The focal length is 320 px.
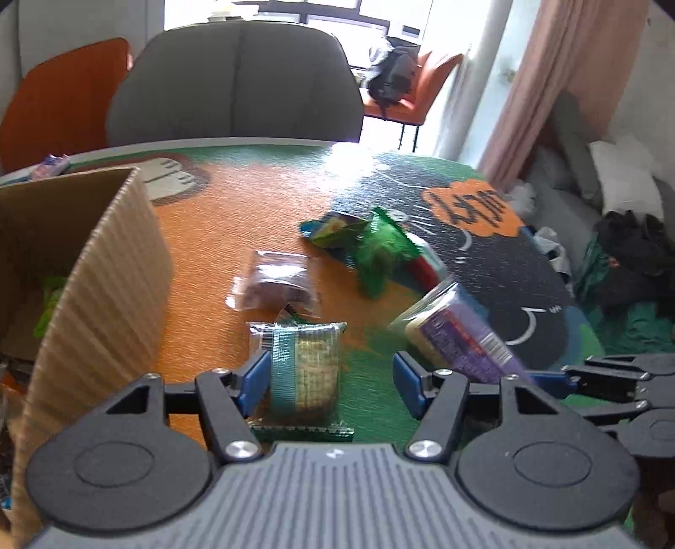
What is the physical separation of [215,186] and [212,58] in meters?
0.37

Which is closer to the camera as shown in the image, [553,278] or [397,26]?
[553,278]

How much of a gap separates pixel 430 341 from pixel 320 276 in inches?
3.77

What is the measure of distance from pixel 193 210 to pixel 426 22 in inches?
96.88

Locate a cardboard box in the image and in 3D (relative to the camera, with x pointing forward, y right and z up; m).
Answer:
(97,270), at (0.096, -0.091, 0.005)

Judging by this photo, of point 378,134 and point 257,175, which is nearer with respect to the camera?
point 257,175

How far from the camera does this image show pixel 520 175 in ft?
5.33

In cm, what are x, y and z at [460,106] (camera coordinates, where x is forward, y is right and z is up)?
(146.6, 70.9, 99.4)

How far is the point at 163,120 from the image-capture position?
0.46 meters

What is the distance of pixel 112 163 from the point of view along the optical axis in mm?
314

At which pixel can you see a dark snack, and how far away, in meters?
[276,280], 0.201 meters

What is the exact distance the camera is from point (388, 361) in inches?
8.02

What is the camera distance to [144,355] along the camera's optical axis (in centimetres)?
13.4

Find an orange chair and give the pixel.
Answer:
(58, 101)

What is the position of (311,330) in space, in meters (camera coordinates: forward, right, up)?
(0.146, -0.011, -0.022)

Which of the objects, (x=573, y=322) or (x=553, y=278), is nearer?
(x=573, y=322)

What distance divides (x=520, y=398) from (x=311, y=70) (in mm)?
584

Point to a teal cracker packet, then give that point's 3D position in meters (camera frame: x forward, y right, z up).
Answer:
[304, 372], at (0.137, -0.013, -0.040)

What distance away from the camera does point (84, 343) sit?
3.27 inches

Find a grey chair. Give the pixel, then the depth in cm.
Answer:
[235,79], 48.3 cm

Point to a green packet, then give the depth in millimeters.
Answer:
(379, 253), 230 millimeters

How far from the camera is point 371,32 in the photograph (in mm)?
2285

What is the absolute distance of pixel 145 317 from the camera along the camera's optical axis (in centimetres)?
13.7
